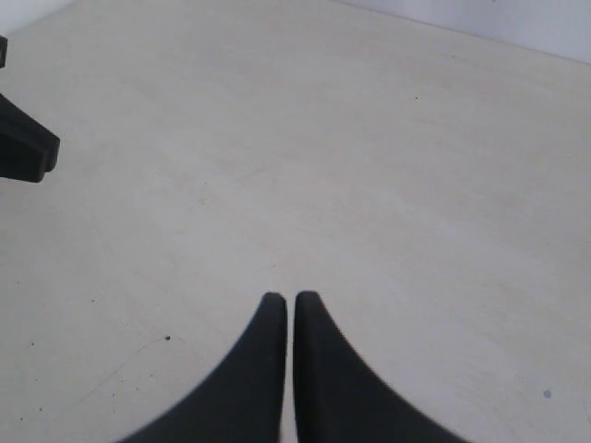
Question: Tell me the distance between the camera and point (x=560, y=187). Measure in inches. Number only.
Answer: 15.1

Question: Where along the depth axis is point (x=463, y=276), counting from the camera (inches)? Number only.
Answer: 13.5

Question: Find the depth of point (x=564, y=49). Measure in inches. Number only.
Answer: 19.7

Question: How far are point (x=477, y=374) and point (x=463, y=276) from each other (inches)? Number only.
Answer: 2.9

Question: Verify: point (x=477, y=374) has smaller depth from the camera than point (x=104, y=250).
Answer: Yes.

Question: What is the distance between the camera and point (x=189, y=315) (inches)? Number only.
Answer: 14.1

